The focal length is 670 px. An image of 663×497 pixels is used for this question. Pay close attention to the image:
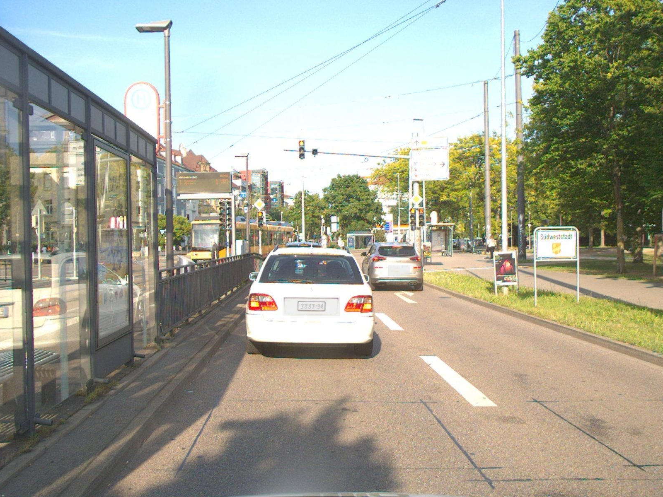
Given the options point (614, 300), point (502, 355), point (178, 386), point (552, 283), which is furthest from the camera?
point (552, 283)

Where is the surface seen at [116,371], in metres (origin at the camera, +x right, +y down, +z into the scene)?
(-2.13, 1.16, 6.59)

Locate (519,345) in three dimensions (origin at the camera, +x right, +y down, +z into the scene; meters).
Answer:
(2.95, 1.45, 10.56)

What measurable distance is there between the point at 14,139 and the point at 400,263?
60.9 feet

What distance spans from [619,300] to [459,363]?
7.81 m

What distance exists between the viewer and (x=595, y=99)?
984 inches

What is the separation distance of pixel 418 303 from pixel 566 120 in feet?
37.0

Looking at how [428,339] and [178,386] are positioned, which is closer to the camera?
[178,386]

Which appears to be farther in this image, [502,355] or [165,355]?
[502,355]

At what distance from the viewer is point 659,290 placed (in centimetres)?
1756

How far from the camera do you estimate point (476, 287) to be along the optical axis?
21.3 m

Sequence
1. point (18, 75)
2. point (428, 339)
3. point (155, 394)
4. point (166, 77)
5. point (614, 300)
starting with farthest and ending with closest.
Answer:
point (614, 300) → point (428, 339) → point (166, 77) → point (155, 394) → point (18, 75)

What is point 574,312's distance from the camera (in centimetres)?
1371

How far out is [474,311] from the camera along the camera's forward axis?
52.8 ft

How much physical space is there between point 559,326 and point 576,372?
456cm

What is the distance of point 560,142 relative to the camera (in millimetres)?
26981

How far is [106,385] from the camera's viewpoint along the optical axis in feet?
19.8

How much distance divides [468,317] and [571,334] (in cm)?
286

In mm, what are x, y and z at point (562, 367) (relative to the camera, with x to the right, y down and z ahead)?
(2994, 1465, 8724)

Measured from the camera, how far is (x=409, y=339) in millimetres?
11150

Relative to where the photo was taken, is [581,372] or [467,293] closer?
[581,372]

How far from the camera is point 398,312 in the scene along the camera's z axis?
1580 centimetres

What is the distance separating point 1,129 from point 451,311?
11372 mm
